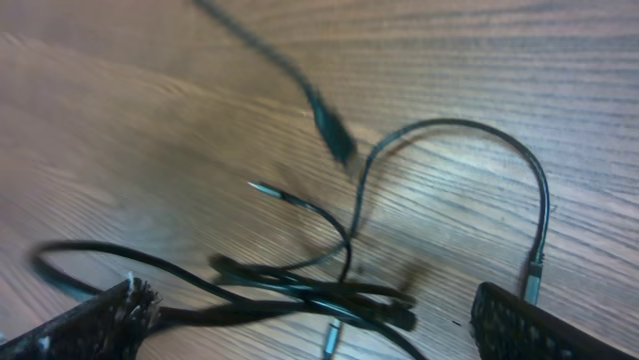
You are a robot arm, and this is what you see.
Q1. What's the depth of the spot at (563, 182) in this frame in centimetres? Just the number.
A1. 21.5

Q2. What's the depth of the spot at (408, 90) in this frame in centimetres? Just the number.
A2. 26.4

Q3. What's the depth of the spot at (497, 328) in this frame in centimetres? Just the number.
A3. 8.3

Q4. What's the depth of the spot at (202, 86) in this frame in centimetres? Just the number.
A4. 35.7

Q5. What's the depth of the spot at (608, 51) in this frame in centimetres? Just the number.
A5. 21.2

